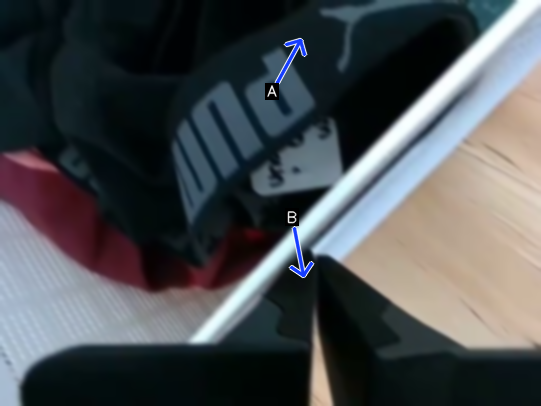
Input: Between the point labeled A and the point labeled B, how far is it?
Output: Roughly 7.1 centimeters in a straight line.
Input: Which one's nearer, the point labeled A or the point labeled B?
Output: The point labeled B is closer to the camera.
